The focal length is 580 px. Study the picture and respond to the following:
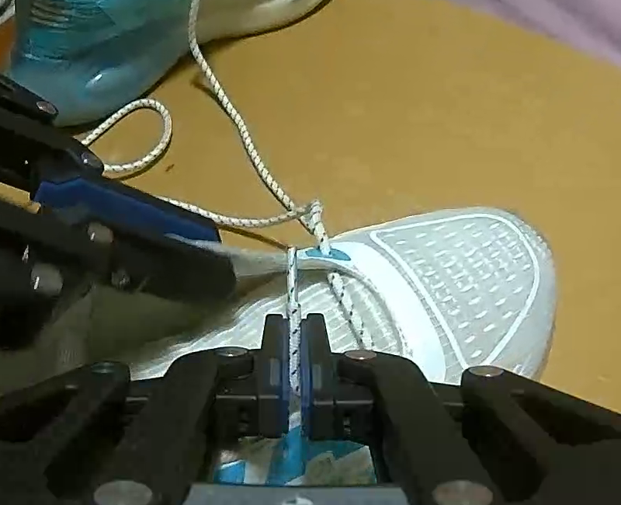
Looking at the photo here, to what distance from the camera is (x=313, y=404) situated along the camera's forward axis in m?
0.09

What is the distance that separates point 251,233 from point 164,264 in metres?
0.13

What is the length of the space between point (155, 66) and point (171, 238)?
0.23 m

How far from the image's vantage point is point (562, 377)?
236mm

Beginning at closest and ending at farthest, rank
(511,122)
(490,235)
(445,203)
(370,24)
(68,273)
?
(68,273), (490,235), (445,203), (511,122), (370,24)

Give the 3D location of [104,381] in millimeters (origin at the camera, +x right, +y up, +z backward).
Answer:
(-32, -21, -86)

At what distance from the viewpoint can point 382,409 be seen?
0.09 m

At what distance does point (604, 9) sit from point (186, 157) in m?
0.35

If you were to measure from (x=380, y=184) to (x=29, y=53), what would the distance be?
0.724 ft

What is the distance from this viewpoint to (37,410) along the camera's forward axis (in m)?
0.08

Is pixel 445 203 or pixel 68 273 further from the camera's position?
pixel 445 203

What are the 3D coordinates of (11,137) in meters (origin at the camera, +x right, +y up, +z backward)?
(-0.084, 0.031, -0.144)

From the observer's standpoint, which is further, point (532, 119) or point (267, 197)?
point (532, 119)

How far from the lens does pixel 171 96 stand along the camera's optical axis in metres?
0.35

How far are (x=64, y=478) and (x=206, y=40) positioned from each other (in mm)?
359

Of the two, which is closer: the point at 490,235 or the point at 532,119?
the point at 490,235

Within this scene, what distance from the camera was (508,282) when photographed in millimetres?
202

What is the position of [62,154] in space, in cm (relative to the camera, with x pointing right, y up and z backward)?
(-7.0, 2.6, -15.1)

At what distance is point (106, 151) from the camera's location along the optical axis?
321mm

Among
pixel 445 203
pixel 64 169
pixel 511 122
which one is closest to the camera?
pixel 64 169

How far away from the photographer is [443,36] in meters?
0.39

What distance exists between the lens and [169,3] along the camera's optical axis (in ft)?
1.04

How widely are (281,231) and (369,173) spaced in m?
0.06
